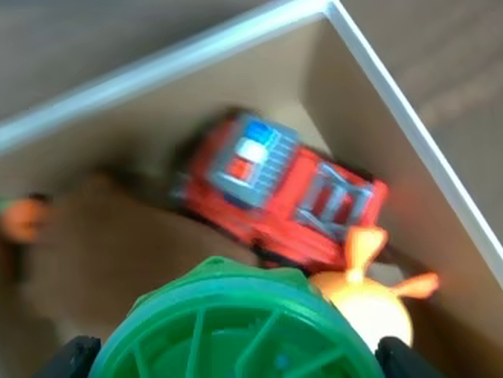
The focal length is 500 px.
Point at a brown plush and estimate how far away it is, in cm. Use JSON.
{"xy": [118, 244], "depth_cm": 20.8}
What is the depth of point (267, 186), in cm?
21.6
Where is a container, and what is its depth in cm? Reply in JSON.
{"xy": [287, 64], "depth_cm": 24.7}
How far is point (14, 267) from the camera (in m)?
0.226
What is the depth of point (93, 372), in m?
0.081
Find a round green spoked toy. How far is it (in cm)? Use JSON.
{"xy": [235, 377], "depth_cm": 7.8}
